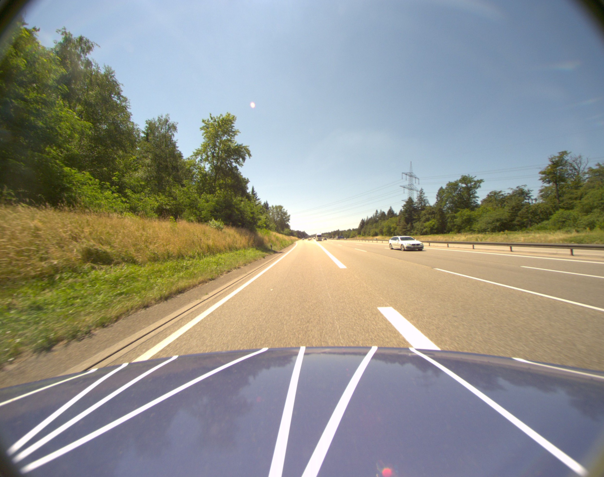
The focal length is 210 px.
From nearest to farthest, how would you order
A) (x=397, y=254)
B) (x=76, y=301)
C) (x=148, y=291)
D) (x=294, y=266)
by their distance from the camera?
(x=76, y=301) < (x=148, y=291) < (x=294, y=266) < (x=397, y=254)

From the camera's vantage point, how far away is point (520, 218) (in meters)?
62.1

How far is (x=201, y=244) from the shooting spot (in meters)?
11.8

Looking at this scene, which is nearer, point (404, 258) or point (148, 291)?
point (148, 291)

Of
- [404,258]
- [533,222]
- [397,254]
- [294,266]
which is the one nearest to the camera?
[294,266]

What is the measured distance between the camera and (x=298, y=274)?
9770 mm

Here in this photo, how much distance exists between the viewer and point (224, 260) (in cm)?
1215

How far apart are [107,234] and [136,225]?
2.17m

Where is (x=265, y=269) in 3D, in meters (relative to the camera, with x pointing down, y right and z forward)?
(1.56, -2.00, 11.44)

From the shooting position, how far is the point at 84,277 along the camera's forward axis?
5.28 metres

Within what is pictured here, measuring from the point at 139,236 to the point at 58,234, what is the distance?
278 centimetres

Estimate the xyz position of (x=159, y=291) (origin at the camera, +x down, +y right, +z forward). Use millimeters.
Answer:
(1397, -3958, 5852)

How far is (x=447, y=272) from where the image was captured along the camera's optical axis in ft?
30.2

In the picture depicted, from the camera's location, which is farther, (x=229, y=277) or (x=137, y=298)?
(x=229, y=277)

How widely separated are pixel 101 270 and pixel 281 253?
55.3 feet

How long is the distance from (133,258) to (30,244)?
2366 mm

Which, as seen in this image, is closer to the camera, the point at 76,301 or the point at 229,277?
the point at 76,301

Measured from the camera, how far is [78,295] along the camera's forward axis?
4732mm

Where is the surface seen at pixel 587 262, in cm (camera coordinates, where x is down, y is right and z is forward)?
(111, 1453, 1085)

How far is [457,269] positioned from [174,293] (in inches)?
449

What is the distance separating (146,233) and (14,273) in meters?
5.18

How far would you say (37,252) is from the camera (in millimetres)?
5126

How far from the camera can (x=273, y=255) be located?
65.8 feet
